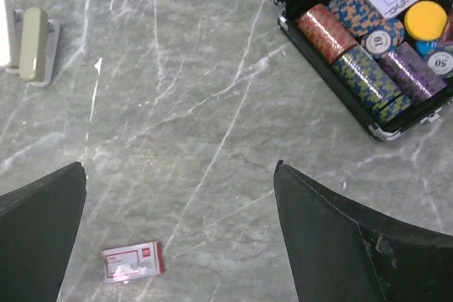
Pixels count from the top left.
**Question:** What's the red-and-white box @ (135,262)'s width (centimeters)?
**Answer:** 3.7

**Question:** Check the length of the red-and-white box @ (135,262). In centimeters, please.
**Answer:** 7.1

